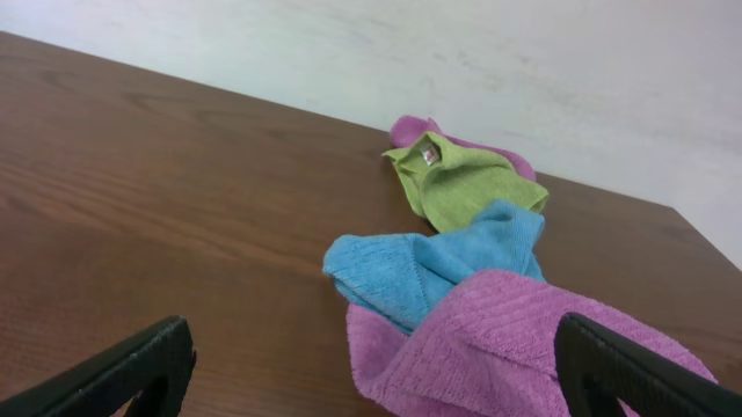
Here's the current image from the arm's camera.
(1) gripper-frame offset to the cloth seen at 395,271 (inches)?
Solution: It's 0.8 inches right, 3.6 inches down and 6.6 inches forward.
